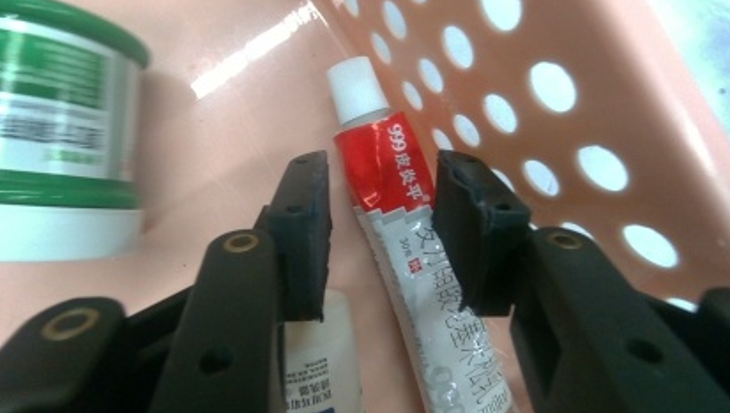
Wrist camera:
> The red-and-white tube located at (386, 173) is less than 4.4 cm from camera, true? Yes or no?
No
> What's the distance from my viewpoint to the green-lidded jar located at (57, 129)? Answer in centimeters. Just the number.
8.0
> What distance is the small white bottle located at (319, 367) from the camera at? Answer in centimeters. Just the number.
9.4
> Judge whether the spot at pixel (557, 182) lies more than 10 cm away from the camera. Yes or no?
No
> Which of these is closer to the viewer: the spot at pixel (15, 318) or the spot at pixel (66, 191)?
spot at pixel (66, 191)
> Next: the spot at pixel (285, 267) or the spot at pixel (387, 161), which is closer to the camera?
spot at pixel (285, 267)
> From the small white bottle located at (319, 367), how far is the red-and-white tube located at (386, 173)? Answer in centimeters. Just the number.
5.3
